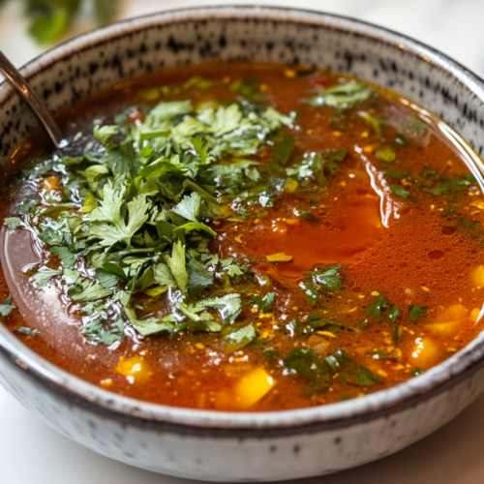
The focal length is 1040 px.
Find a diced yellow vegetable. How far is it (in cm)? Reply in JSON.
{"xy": [253, 387], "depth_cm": 29.2}
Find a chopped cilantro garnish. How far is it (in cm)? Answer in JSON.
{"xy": [342, 95], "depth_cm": 39.8}
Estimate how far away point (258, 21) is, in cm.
40.6
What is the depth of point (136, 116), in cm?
38.7
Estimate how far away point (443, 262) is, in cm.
32.8
